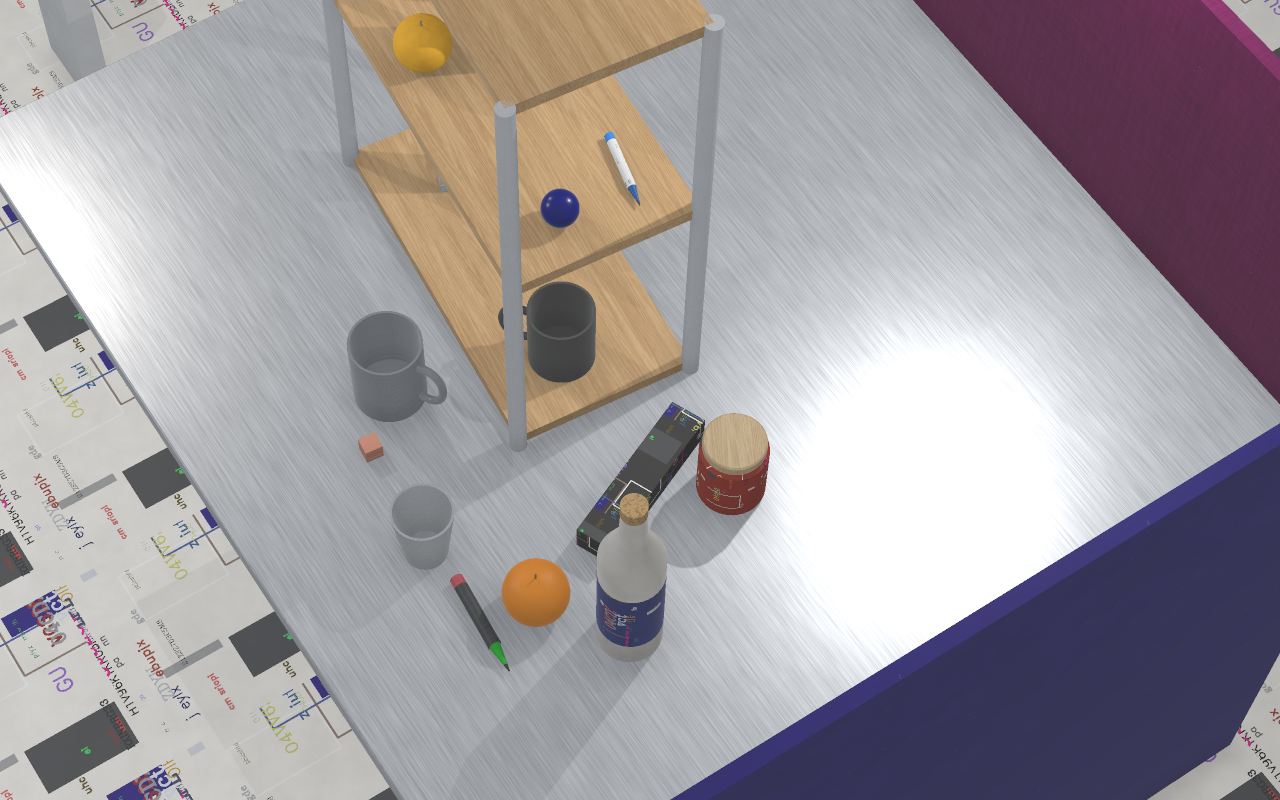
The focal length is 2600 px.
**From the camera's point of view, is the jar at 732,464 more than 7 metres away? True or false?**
False.

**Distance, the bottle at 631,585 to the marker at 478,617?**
0.25 metres.

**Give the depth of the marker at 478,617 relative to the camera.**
2.94 metres.

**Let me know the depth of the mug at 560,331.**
3.14 metres.

